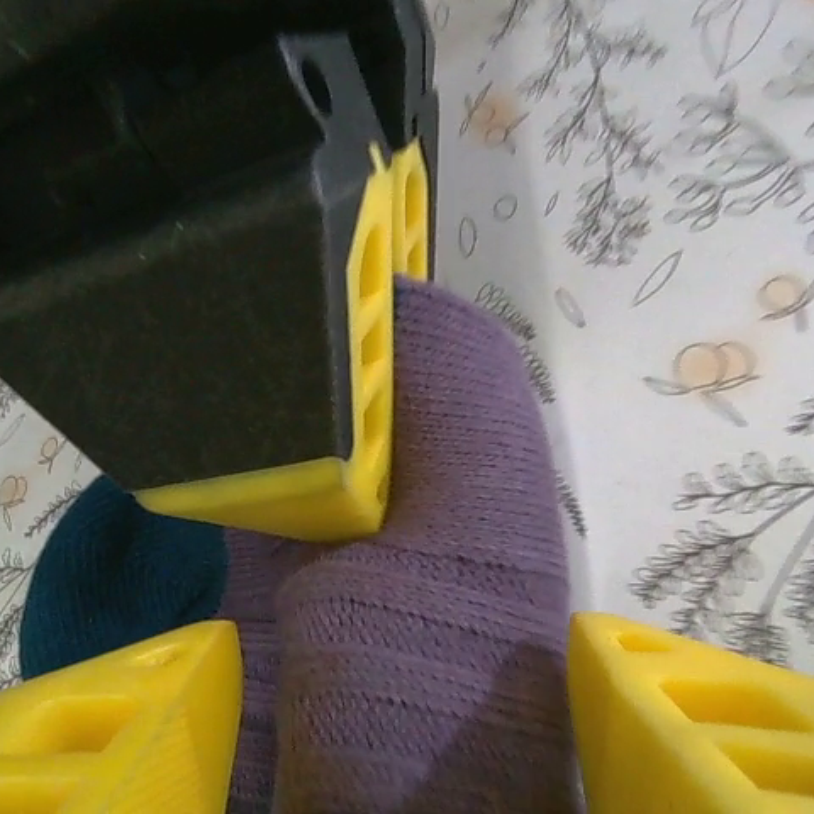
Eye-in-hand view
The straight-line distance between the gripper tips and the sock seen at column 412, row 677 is 0.4 centimeters.
